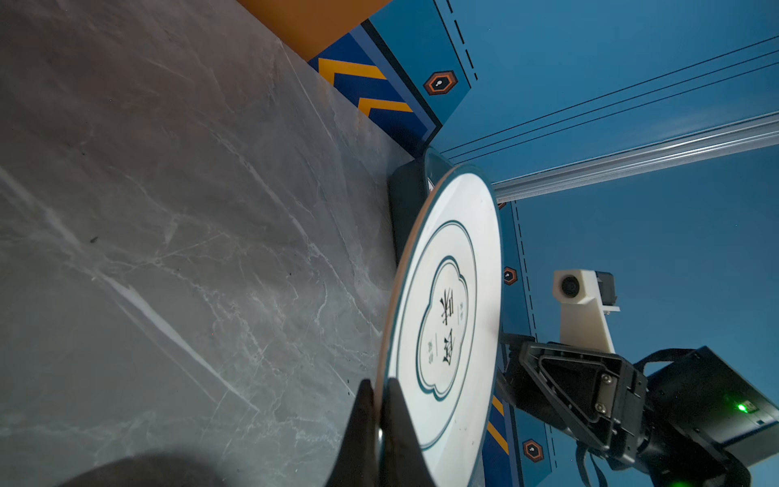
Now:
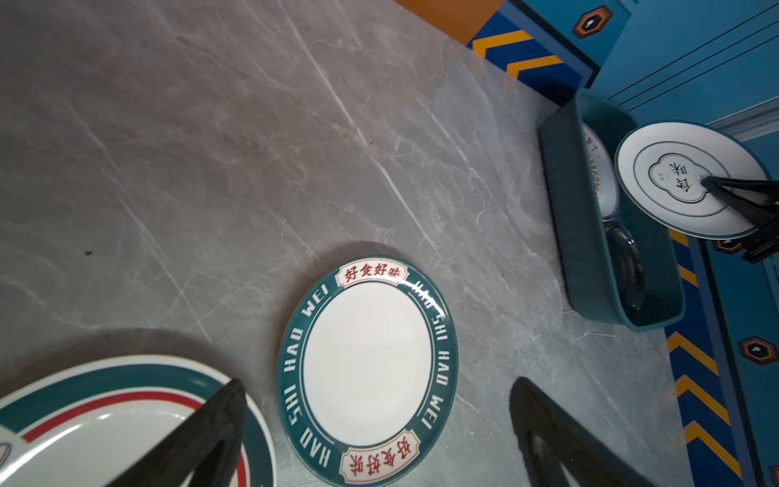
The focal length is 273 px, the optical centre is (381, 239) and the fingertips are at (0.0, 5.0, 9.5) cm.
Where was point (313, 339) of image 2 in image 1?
out of view
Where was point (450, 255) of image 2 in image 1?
[274, 396]
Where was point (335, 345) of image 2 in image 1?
out of view
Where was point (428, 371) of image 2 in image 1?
out of view
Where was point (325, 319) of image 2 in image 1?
out of view
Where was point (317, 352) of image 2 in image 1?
out of view
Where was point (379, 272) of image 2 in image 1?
out of view
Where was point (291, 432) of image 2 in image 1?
out of view
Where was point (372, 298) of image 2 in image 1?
out of view
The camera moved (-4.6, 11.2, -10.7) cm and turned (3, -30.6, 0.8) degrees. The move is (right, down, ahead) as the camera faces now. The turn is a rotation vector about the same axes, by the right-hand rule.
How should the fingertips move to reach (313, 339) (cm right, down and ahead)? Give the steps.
Same point in image 1: out of view, so can't triangulate
Estimated depth: about 23.2 cm
Right of the camera: about -5.7 cm
Down from the camera: about 7.9 cm
From the fingertips = (right, down, depth) - fingertips = (-5.7, 7.9, 23.2) - (0.0, 5.0, 9.5) = (-5.7, 2.9, 13.7) cm
Between the fingers? no
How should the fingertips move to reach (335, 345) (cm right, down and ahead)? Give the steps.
Same point in image 1: out of view, so can't triangulate
Estimated depth: about 24.5 cm
Right of the camera: about -4.1 cm
Down from the camera: about 8.9 cm
From the fingertips = (right, down, depth) - fingertips = (-4.1, 8.9, 24.5) - (0.0, 5.0, 9.5) = (-4.1, 3.9, 15.0) cm
Between the fingers? no
